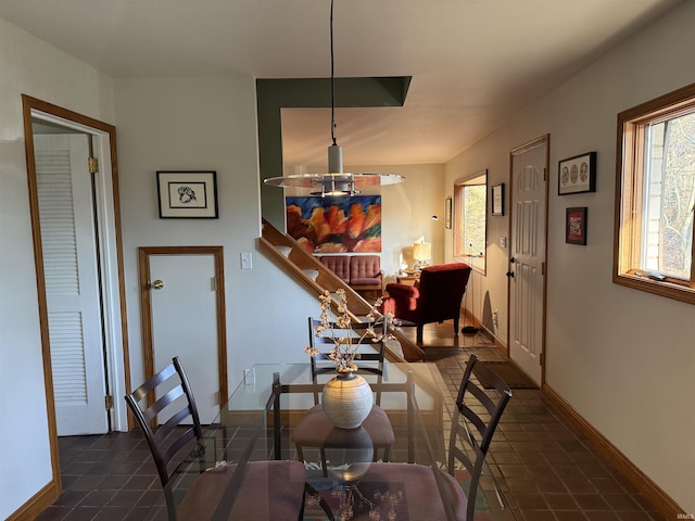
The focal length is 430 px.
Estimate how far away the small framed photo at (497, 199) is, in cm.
450.4
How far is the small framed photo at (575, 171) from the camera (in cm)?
282.8
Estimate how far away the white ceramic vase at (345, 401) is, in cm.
171.2
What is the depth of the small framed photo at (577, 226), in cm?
286.3
